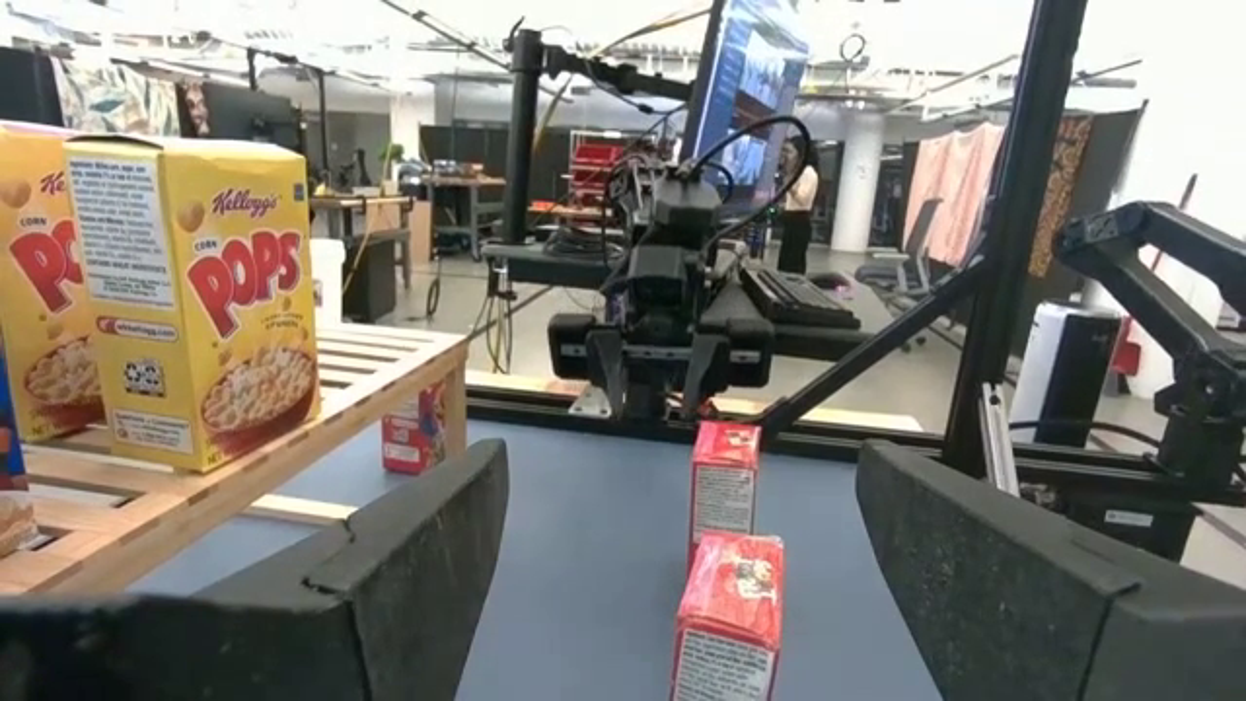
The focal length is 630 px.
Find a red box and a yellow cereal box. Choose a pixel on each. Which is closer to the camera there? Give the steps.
Red box: pixel (729, 624), depth ≈ 25.4 cm
Yellow cereal box: pixel (187, 203), depth ≈ 22.2 cm
Depths: 22.2 < 25.4
Closer to the camera: yellow cereal box
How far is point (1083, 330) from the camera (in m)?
1.326
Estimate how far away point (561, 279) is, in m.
1.172
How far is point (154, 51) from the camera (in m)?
4.839
